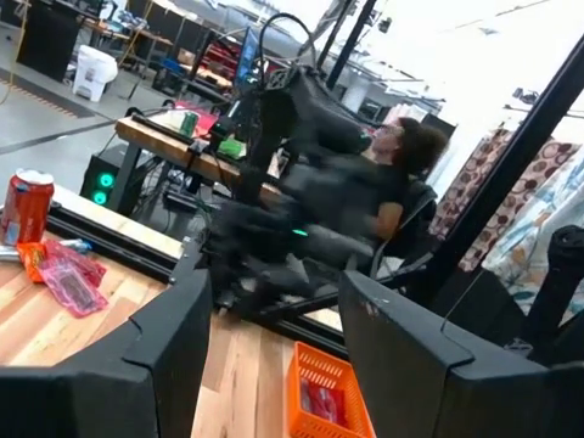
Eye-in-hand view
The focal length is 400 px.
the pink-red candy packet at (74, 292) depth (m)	0.610
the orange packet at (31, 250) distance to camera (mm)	630
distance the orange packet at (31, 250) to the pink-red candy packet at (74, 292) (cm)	10.4
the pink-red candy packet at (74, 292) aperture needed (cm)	5.7
